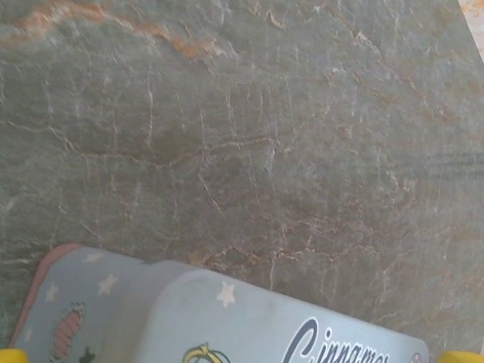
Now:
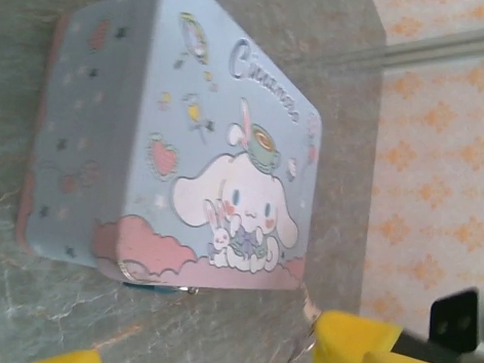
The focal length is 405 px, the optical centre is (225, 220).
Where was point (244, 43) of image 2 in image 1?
[311, 326]
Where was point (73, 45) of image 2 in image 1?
[41, 323]
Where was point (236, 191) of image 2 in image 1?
out of view
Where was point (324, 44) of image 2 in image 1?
[436, 174]
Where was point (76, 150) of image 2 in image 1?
out of view
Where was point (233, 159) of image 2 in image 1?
out of view
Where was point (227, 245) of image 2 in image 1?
out of view
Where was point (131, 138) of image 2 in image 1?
out of view
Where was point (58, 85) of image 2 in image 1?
out of view
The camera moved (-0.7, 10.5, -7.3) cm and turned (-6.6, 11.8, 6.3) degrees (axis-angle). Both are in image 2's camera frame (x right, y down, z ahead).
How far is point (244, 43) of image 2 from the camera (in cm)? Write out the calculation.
Same point in image 1: (311, 326)
Lens distortion: small
Without the rotation = (311, 326) rotated by (6.6, -11.8, -6.3) degrees = (234, 270)
Disparity in y = 270 - 43 = 227 px
Pixels from centre = 270 - 220 = 50 px
Depth = (focal length * move down - pixels from centre * move ahead) / disparity = (405 * 10.5 - 50 * (-7.3)) / 227 = (4252.5 - (-365)) / 227 = 4617.5 / 227 = 20.3 cm
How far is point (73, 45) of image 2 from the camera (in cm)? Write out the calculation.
Same point in image 1: (41, 323)
Lens distortion: small
Without the rotation = (41, 323) rotated by (6.6, -11.8, -6.3) degrees = (-53, 310)
Disparity in y = 310 - 45 = 265 px
Pixels from centre = 310 - 220 = 90 px
Depth = (focal length * move down - pixels from centre * move ahead) / disparity = (405 * 10.5 - 90 * (-7.3)) / 265 = (4252.5 - (-657)) / 265 = 4909.5 / 265 = 18.5 cm
